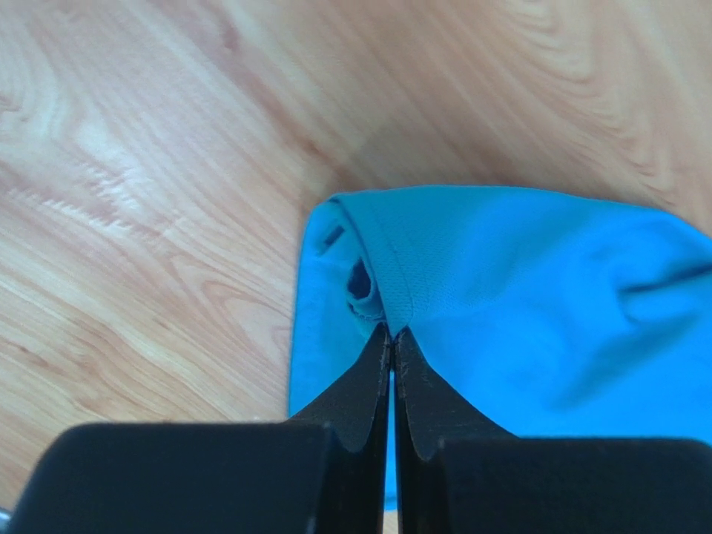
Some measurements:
### I'd like the distance from the camera to the spot at x=264, y=130.
221 mm

### Are the camera and the spot at x=498, y=364 separated by more than 100 mm? Answer yes or no.
Yes

### In terms of distance from the camera, does the spot at x=122, y=88 exceed the spot at x=284, y=285? Answer yes or no.
No

### Would you say the spot at x=64, y=139 sits under 100 mm away from the camera? Answer yes or no.
No

### Compute the norm of the vector from the spot at x=284, y=285 to the spot at x=64, y=139.
113 mm

### What's the distance to the spot at x=167, y=264 from the camera position?
235 mm

### How far away does the spot at x=277, y=414 sit from the point where this was shot?
276 mm

### how far apart the spot at x=167, y=264 and the spot at x=264, y=130
78 mm

